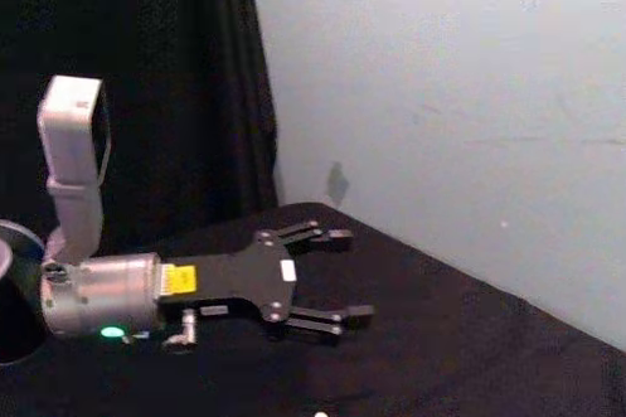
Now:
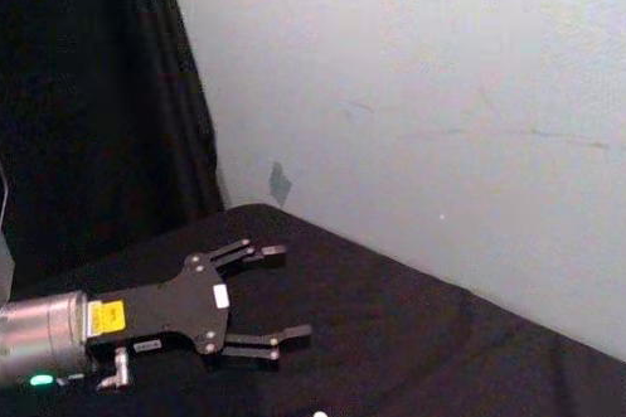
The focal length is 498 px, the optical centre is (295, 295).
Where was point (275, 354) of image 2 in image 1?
[337, 329]
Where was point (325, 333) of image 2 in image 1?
[375, 328]
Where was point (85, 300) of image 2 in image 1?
[159, 262]
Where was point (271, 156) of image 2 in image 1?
[332, 156]
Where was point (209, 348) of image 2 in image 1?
[274, 317]
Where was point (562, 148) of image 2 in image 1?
out of view
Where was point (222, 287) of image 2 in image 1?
[289, 263]
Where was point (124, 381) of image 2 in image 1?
[190, 339]
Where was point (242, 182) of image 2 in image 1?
[299, 180]
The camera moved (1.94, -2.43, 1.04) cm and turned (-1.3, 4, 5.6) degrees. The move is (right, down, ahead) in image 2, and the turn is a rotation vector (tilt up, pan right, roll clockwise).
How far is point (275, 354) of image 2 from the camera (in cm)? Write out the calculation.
In image 1: (337, 329)
Lens distortion: small
Corrected for the turn = (337, 329) rotated by (1.3, -4, -5.6) degrees = (305, 315)
Parallax in y = 315 - 354 = -39 px
Pixels from centre = 315 - 295 = 20 px
Depth = (focal length · move down - pixels from centre · move ahead) / parallax = (498 · (-2.43) - 20 · 1.04) / (-39) = (-1210.14 - 20.8) / (-39) = -1230.94 / (-39) = 31.6 cm
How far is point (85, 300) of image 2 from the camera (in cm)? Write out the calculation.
In image 1: (159, 262)
Lens distortion: small
Corrected for the turn = (159, 262) rotated by (1.3, -4, -5.6) degrees = (117, 265)
Parallax in y = 265 - 300 = -35 px
Pixels from centre = 265 - 295 = -30 px
Depth = (focal length · move down - pixels from centre · move ahead) / parallax = (498 · (-2.43) - (-30) · 1.04) / (-35) = (-1210.14 - (-31.2)) / (-35) = -1178.94 / (-35) = 33.7 cm
